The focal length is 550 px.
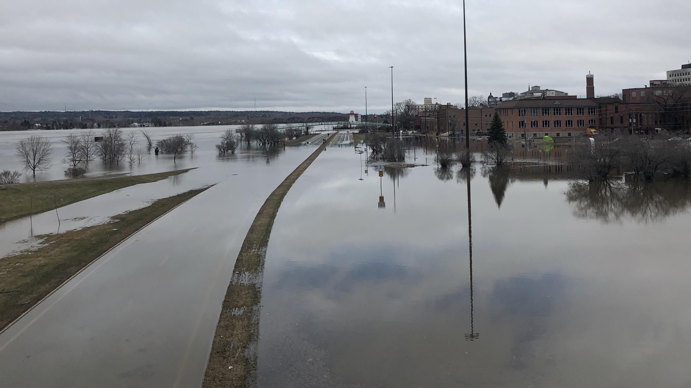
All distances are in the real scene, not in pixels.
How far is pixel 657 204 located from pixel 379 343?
23114 mm

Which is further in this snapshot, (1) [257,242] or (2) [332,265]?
(1) [257,242]

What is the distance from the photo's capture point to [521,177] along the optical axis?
4111 cm

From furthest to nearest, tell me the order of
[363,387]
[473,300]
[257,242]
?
[257,242], [473,300], [363,387]

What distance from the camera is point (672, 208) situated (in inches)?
1063

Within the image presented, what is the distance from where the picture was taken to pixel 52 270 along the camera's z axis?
18.2 m

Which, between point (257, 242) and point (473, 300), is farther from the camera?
point (257, 242)

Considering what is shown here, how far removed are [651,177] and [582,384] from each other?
34.2 meters

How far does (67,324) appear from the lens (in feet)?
44.1

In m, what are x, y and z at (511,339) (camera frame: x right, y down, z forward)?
(3.53, 3.08, 11.64)

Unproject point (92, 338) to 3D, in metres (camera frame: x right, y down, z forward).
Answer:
(-5.64, 3.22, 12.52)

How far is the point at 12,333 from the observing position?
13.0 metres

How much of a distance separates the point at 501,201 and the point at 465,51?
17.7 metres

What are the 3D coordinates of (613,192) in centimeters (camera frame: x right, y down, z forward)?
(1625, -8, 3280)

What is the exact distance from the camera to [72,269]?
60.1 feet

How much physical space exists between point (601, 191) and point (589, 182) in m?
4.14

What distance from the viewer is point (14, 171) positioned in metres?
59.7

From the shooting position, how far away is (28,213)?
1256 inches

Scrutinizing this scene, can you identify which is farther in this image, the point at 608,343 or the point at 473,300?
the point at 473,300

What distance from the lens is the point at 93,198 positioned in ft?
123

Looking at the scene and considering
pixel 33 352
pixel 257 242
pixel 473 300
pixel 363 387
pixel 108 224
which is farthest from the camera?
pixel 108 224

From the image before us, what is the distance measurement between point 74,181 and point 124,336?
3654 centimetres

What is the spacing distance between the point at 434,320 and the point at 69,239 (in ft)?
55.8
